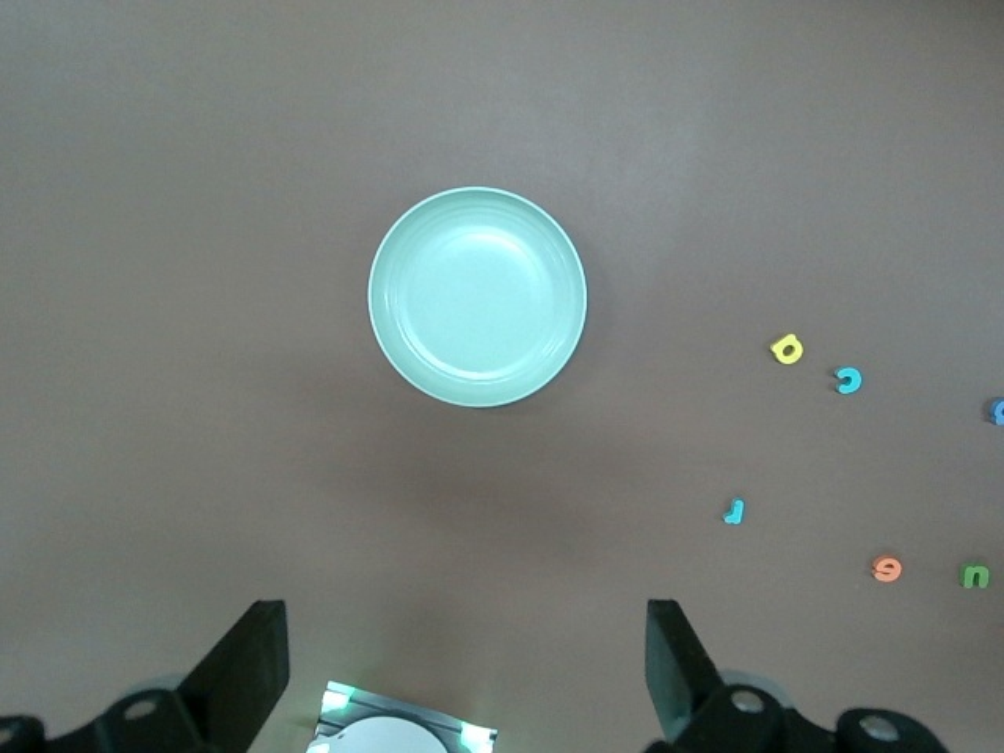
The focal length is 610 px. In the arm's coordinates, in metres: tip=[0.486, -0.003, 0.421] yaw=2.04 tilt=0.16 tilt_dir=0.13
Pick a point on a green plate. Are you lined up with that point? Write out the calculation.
Green plate: at (476, 295)
Spot straight below the gripper: (518, 345)
Offset right in the picture ≈ -0.038 m
Offset up in the picture ≈ 0.046 m
Picture right, in the arm's axes = (cos(yaw), sin(yaw)) = (cos(2.04), sin(2.04)) = (-0.452, 0.892)
Picture up, in the arm's axes = (-sin(yaw), cos(yaw)) = (-0.892, -0.452)
Move = offset right · picture right + offset up · picture up = -0.038 · (-0.452, 0.892) + 0.046 · (-0.892, -0.452) = (-0.024, -0.055) m
Goal = tip + move = (0.486, -0.003) + (-0.024, -0.055) = (0.462, -0.058) m
Length of the move = √((-0.024)² + (-0.055)²) = 0.060 m
Lined up (within 0.02 m)? 0.060 ≥ 0.02, so no
